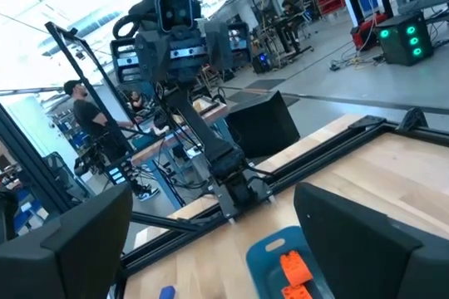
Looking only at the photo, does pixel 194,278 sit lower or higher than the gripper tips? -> Pixel 194,278 is lower in the photo.
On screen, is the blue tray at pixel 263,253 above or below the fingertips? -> The blue tray at pixel 263,253 appears below the fingertips in the image.
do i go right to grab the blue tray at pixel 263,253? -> yes
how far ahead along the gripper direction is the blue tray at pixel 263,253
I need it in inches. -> That'd be 9.8 inches.
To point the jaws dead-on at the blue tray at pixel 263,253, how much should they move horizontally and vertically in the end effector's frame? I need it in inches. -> It's 4.2 inches right and 10.2 inches down.
